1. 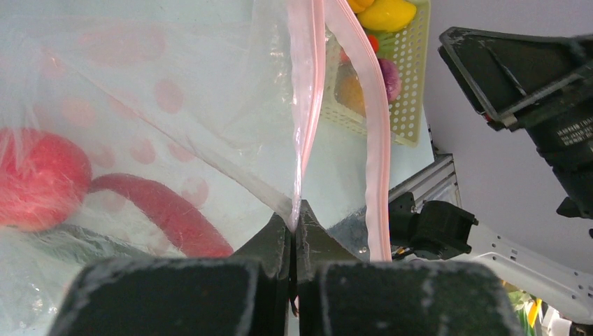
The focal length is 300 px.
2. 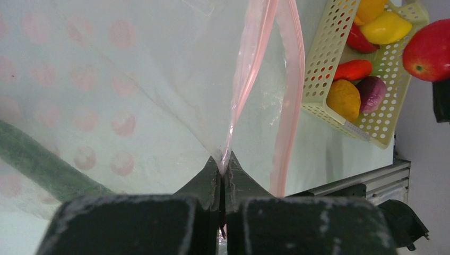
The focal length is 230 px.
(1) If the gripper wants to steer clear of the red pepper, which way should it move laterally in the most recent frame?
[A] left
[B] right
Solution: [A] left
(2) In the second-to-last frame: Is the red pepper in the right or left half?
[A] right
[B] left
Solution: [B] left
